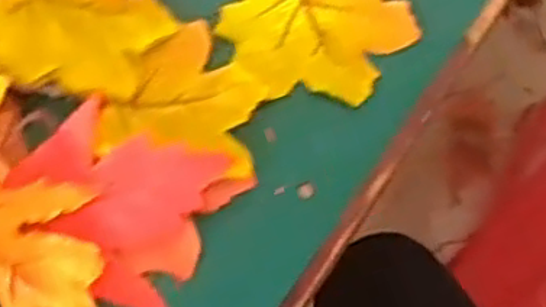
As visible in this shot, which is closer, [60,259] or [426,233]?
[60,259]

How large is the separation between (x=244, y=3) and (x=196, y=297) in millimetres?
155

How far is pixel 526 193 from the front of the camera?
2.996ft

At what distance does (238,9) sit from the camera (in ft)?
1.396

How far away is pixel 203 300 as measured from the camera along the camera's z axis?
357mm

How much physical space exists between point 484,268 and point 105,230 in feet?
2.471

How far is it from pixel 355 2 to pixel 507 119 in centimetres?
94.6

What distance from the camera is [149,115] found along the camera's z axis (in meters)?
0.388

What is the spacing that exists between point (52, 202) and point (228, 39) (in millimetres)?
119

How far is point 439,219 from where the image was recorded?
115.0 cm

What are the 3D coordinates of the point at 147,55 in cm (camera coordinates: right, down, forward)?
(-6.0, -4.7, 40.4)

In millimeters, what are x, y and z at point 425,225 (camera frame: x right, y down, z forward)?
(202, 95, 1121)

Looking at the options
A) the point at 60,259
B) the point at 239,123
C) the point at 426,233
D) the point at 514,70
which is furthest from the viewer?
the point at 514,70

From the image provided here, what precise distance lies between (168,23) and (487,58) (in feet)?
3.244

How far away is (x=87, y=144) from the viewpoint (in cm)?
36.8

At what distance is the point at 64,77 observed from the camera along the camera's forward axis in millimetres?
381

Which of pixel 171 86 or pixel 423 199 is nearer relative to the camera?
pixel 171 86

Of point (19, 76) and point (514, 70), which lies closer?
point (19, 76)

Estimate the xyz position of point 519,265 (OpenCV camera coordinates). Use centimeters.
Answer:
(28.1, 12.8, 96.2)

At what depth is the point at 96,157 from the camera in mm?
372

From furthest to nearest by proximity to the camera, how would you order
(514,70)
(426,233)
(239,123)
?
1. (514,70)
2. (426,233)
3. (239,123)

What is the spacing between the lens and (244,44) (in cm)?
41.6

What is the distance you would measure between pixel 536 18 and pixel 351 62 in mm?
1008
